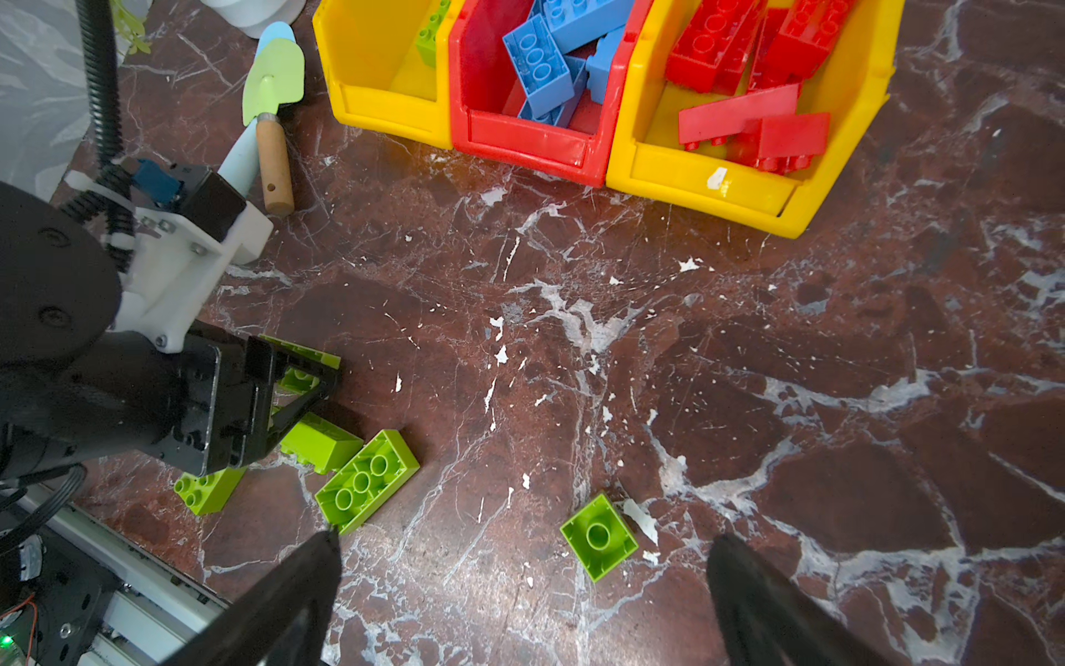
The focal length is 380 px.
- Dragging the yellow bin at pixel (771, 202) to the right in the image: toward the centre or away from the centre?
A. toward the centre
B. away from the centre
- B
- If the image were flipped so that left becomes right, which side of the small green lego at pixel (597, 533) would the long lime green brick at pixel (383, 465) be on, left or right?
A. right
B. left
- A
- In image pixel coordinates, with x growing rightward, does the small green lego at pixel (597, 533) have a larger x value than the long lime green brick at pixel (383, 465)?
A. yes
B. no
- A
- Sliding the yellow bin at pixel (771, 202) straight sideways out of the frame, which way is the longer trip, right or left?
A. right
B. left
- B
